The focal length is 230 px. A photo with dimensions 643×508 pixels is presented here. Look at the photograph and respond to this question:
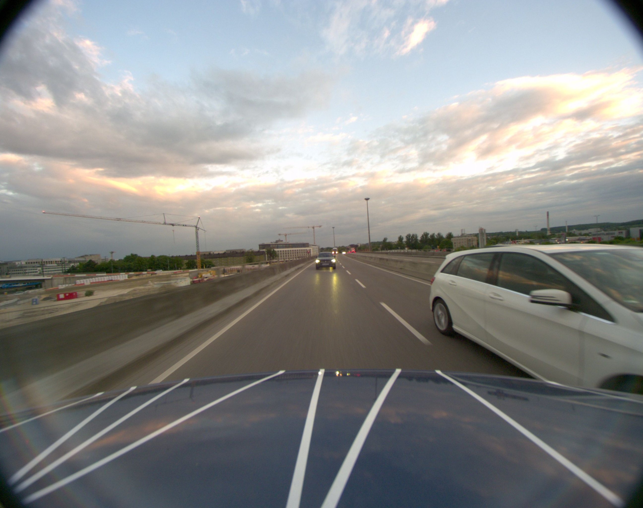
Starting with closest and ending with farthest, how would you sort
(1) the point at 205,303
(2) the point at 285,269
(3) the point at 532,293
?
(3) the point at 532,293
(1) the point at 205,303
(2) the point at 285,269

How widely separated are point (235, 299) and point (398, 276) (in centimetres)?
1002

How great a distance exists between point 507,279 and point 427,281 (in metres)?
1.32

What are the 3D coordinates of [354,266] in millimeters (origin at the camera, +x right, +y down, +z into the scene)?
(3439, 1065, 24645)

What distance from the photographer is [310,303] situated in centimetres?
743

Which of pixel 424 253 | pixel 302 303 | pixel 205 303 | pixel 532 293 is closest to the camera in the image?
pixel 532 293

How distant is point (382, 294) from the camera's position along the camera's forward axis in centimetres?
890

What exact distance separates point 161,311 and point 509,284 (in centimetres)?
674

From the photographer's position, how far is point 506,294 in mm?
3489

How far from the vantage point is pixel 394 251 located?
2166 inches

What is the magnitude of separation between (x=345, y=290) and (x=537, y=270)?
23.2 ft

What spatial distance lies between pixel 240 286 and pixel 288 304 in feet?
8.25

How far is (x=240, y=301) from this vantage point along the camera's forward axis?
728cm

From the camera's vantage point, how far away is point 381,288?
1032 cm

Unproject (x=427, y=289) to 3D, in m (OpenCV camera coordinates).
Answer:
(2.10, 0.65, 4.52)

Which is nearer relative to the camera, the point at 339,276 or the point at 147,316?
the point at 147,316

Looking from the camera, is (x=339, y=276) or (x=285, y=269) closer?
(x=339, y=276)

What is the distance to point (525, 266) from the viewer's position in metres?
3.60

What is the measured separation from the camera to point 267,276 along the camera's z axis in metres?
12.7

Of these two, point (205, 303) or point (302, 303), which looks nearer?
point (205, 303)

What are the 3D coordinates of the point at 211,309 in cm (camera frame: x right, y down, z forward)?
(-310, 149, 632)

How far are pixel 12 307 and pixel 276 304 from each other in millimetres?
116867

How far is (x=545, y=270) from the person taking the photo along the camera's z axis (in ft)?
11.6
